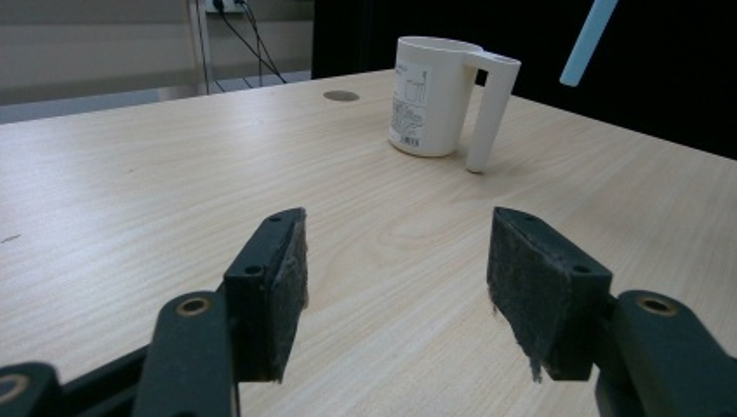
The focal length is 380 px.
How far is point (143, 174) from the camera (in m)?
0.280
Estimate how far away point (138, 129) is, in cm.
35.1
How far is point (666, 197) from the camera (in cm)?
33.7
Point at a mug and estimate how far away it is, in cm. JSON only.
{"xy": [440, 63], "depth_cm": 30.4}
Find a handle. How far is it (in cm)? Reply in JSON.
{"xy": [499, 65], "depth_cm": 28.3}
